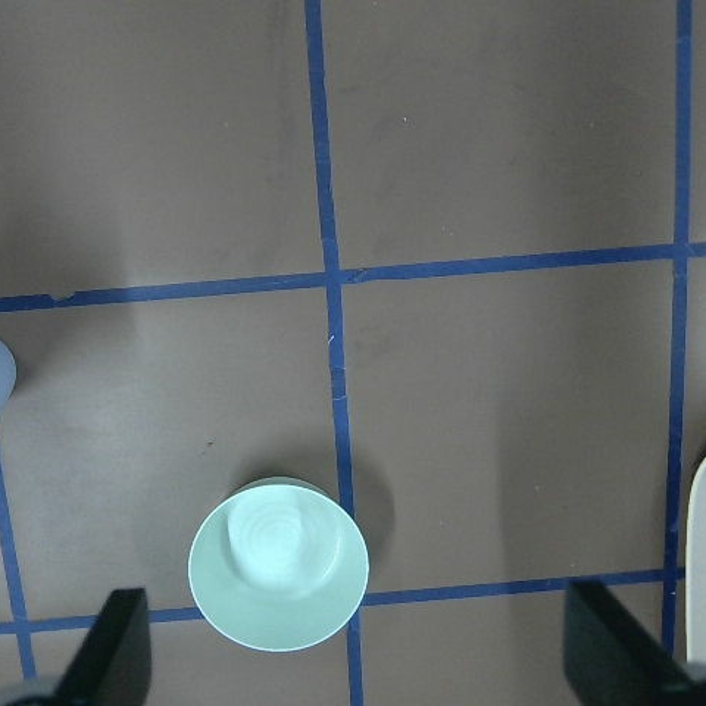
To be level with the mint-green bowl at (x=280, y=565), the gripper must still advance 322 millimetres.
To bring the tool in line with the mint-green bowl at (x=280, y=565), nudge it left.
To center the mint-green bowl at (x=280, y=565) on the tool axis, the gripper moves 29 millimetres left and 132 millimetres down.
